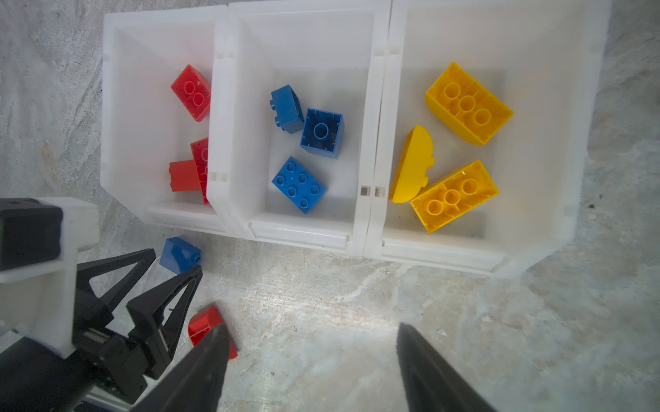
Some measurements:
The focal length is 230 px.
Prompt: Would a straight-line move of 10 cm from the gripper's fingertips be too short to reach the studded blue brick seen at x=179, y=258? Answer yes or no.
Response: yes

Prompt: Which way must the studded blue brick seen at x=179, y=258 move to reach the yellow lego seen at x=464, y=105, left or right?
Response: right

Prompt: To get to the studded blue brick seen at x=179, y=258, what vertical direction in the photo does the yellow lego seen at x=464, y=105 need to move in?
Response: down

